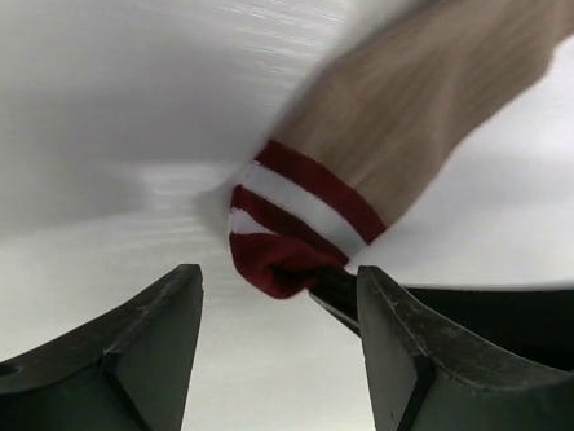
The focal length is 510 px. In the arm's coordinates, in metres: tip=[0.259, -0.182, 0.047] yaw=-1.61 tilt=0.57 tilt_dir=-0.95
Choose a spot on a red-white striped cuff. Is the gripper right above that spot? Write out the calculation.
Red-white striped cuff: pixel (299, 221)
Where the gripper would land: (233, 215)
Gap right in the image ≈ 0.026 m
Gap up in the image ≈ -0.010 m
Image right, in the arm's axes = (cos(yaw), sin(yaw)) = (cos(-1.61), sin(-1.61)) = (-0.039, -0.999)
Image up, in the arm's axes = (-sin(yaw), cos(yaw)) = (0.999, -0.039)
Move = gap right × image right + gap up × image up = 0.026 × (-0.039, -0.999) + (-0.010) × (0.999, -0.039) = (-0.011, -0.026) m
Target = tip + move = (0.259, -0.182) + (-0.011, -0.026) = (0.248, -0.208) m
Distance to move = √((-0.011)² + (-0.026)²) = 0.028 m
Lined up (within 0.02 m)? 0.028 ≥ 0.02, so no
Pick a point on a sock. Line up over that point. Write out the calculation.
Sock: pixel (367, 137)
Where the gripper would land: (233, 215)
Gap right in the image ≈ 0.056 m
Gap up in the image ≈ 0.018 m
Image right, in the arm's axes = (cos(yaw), sin(yaw)) = (cos(-1.61), sin(-1.61)) = (-0.039, -0.999)
Image up, in the arm's axes = (-sin(yaw), cos(yaw)) = (0.999, -0.039)
Move = gap right × image right + gap up × image up = 0.056 × (-0.039, -0.999) + 0.018 × (0.999, -0.039) = (0.016, -0.057) m
Target = tip + move = (0.259, -0.182) + (0.016, -0.057) = (0.275, -0.239) m
Distance to move = √(0.016² + (-0.057)²) = 0.059 m
Lined up to begin with (within 0.02 m)? 0.059 ≥ 0.02, so no
